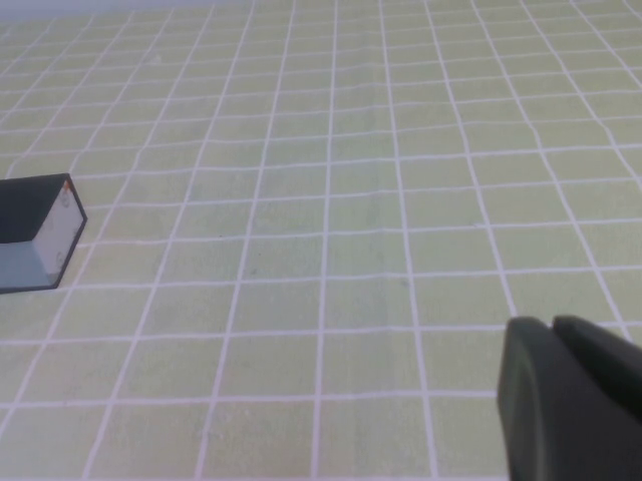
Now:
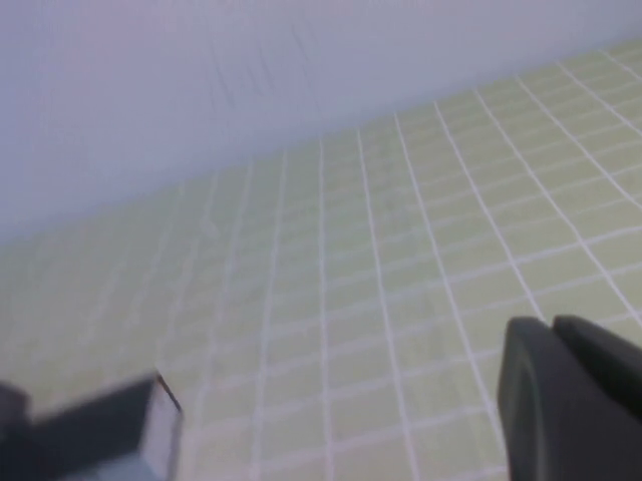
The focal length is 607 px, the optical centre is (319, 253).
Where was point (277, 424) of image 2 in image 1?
[189, 254]
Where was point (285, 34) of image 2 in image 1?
out of view
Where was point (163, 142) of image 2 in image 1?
out of view
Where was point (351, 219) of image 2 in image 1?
[311, 80]
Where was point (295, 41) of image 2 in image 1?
out of view
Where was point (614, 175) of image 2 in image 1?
[583, 101]
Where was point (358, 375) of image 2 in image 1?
[284, 227]
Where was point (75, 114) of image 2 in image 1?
out of view
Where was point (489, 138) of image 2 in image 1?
[470, 37]
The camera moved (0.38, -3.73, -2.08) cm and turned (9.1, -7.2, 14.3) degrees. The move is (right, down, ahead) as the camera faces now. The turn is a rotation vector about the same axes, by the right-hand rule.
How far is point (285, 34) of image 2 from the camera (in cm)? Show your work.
Same point in image 1: out of view, so can't triangulate
Depth by eye ≈ 70.3 cm
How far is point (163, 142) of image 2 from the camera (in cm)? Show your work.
Same point in image 1: out of view, so can't triangulate
Depth by eye ≈ 78.6 cm
